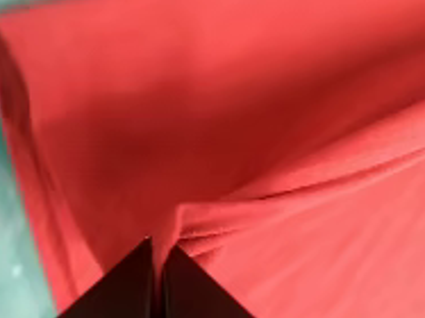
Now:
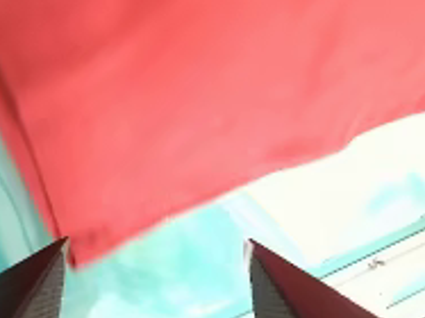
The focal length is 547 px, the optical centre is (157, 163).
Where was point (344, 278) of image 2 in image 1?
out of view
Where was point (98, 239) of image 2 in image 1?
out of view
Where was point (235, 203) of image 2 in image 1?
out of view
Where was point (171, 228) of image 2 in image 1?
out of view
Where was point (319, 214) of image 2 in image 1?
out of view
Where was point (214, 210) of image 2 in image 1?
out of view
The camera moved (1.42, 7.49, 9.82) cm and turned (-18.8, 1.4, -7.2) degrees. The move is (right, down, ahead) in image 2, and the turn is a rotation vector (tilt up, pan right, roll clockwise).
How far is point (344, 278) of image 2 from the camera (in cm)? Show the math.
Same point in image 1: out of view, so can't triangulate
Estimated depth ≈ 47.9 cm
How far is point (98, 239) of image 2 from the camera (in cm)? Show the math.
Same point in image 1: out of view, so can't triangulate
Estimated depth ≈ 30.5 cm
